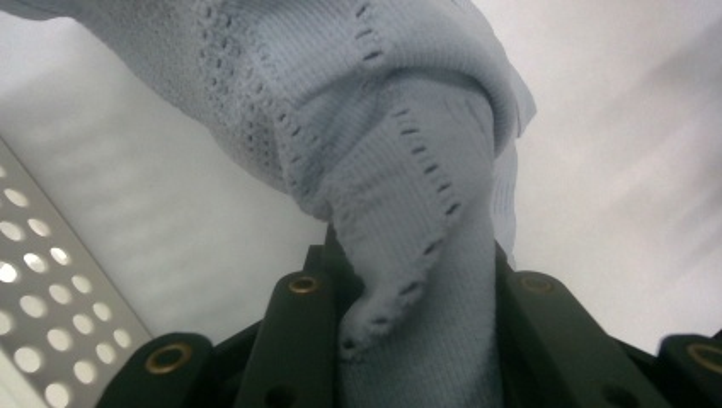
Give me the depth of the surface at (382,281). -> 7.1 cm.
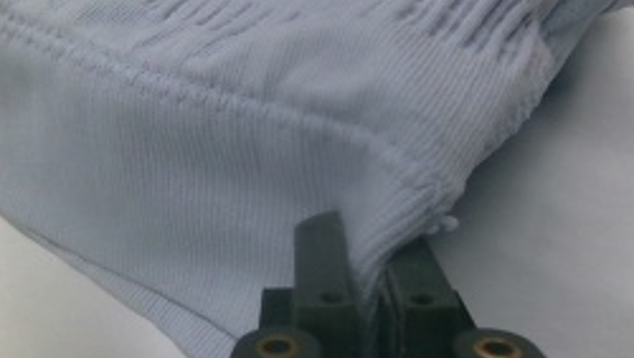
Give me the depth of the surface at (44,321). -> 14.1 cm.
